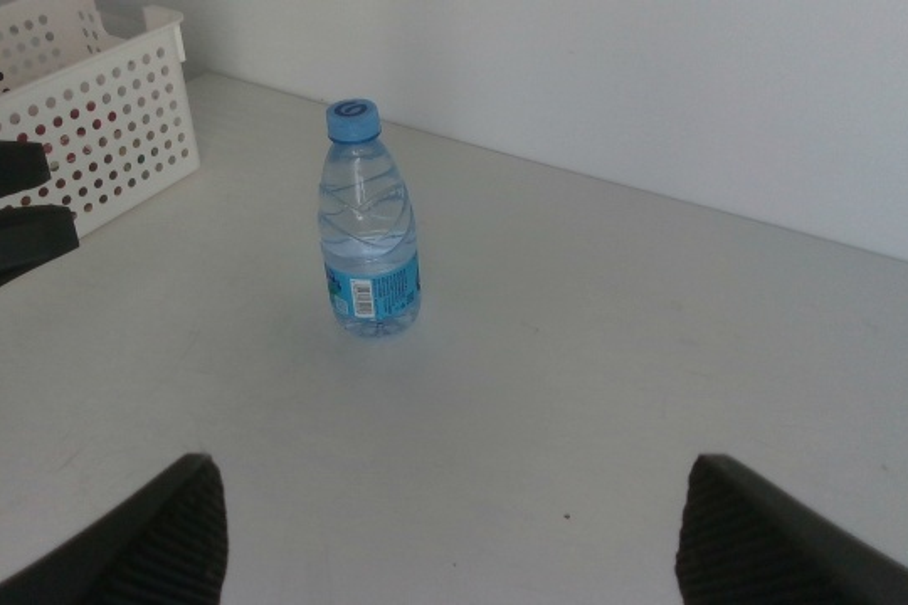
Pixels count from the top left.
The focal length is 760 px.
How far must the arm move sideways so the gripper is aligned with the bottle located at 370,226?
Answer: left: 0.036 meters
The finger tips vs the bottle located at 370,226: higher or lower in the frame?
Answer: lower
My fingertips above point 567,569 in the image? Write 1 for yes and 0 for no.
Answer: 1
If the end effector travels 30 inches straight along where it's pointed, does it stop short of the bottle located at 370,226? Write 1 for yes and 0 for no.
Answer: 0
